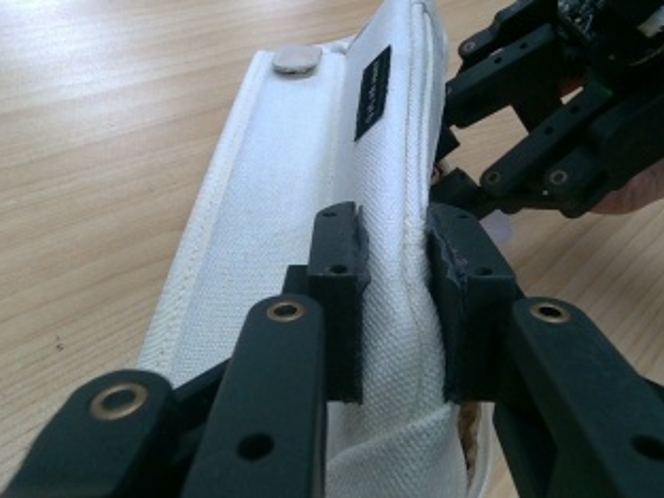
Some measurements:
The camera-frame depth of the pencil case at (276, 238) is 0.197 metres.
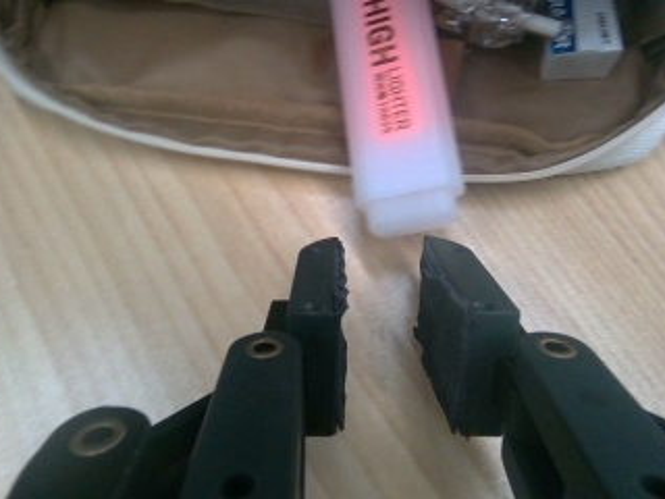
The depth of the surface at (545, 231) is 0.118 metres.
